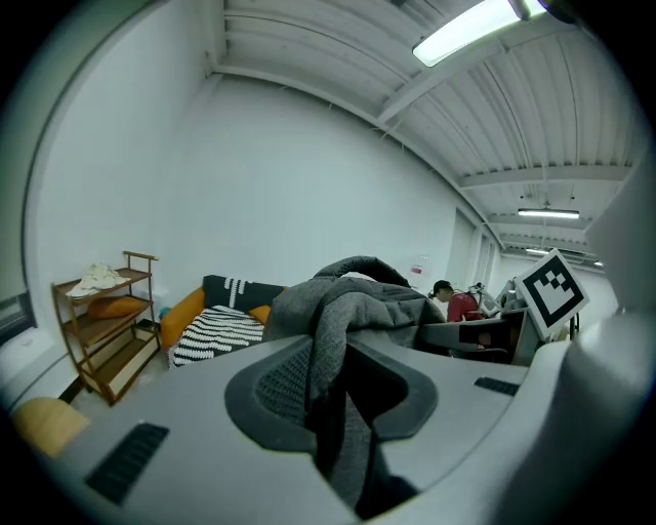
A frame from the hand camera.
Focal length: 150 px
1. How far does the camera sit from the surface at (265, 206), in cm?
158.2
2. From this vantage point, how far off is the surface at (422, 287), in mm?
2378
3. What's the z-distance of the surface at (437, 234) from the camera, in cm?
269.1
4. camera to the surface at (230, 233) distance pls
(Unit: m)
1.480
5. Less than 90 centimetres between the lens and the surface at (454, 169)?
Nope.
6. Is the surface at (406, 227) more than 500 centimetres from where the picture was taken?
Nope.
